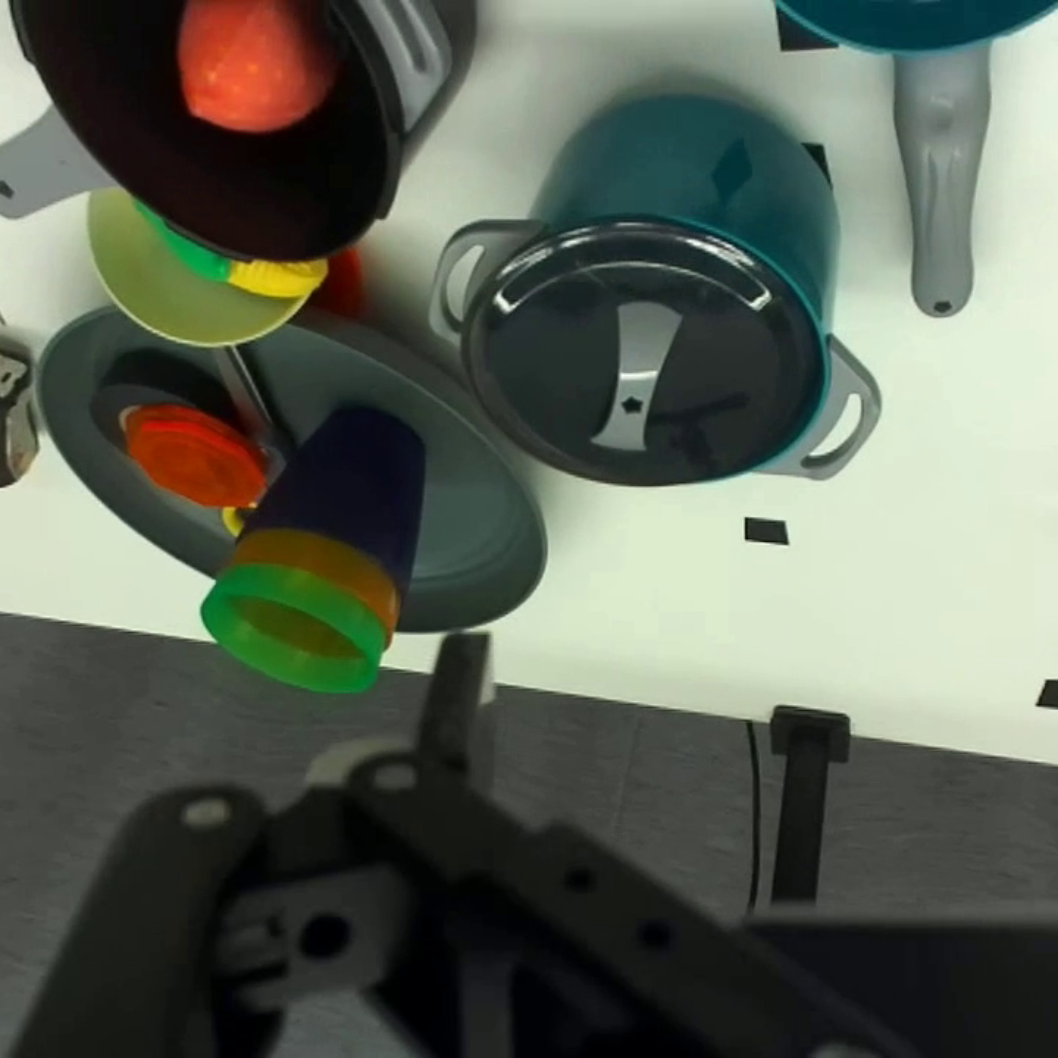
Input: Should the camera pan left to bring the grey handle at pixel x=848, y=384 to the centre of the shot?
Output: No
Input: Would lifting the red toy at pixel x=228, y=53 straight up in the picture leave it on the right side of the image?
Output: No
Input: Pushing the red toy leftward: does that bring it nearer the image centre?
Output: No
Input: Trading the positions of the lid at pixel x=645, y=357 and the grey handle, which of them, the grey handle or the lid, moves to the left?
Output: The grey handle
